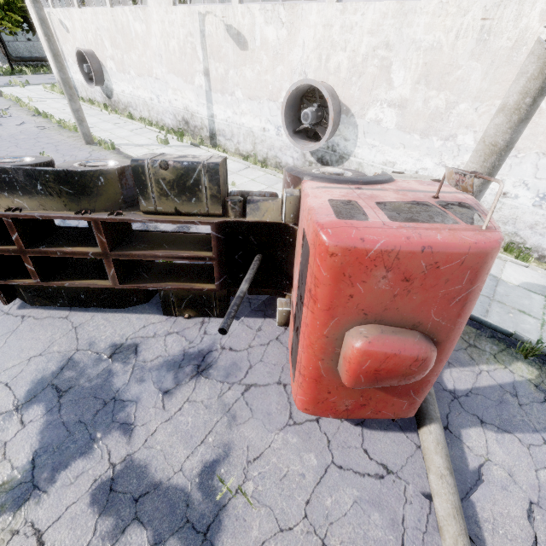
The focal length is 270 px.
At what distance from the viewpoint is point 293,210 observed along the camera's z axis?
4105 millimetres

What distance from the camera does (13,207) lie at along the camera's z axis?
4574 millimetres

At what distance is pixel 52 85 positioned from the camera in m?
25.4

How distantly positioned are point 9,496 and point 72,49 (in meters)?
26.8

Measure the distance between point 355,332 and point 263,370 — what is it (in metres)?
2.59

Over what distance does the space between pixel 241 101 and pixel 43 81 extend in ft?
102

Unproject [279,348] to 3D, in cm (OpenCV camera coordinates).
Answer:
(12, 147, 532)

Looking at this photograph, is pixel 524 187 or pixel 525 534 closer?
pixel 525 534

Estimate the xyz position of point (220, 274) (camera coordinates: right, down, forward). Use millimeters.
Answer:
(-972, 24, 5059)

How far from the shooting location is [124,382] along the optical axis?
4.69m

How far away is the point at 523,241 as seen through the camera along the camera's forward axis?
25.7ft

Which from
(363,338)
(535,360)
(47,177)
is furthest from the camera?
(535,360)

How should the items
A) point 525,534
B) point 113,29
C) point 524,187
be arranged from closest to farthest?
point 525,534
point 524,187
point 113,29

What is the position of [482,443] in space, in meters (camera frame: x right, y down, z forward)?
(3.21, 2.61, 4.18)

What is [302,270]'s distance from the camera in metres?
4.70

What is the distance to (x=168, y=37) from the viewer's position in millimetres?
12914

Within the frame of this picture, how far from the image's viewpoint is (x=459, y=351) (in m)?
5.41

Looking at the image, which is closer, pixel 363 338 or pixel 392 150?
pixel 363 338

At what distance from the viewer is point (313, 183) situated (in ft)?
12.7

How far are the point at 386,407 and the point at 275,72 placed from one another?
1153 cm

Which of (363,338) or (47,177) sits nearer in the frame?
(363,338)

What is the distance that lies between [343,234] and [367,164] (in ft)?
27.6

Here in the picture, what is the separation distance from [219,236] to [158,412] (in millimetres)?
3007
